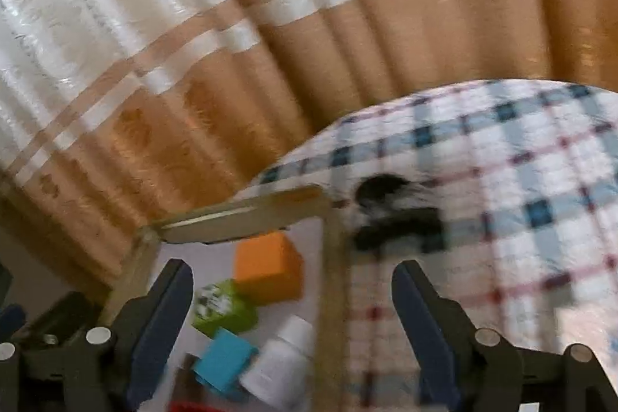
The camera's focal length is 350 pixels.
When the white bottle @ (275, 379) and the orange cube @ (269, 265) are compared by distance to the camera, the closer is the white bottle.
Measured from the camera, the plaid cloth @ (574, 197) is 19.0 centimetres away.
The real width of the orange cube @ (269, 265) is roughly 5.2 centimetres.
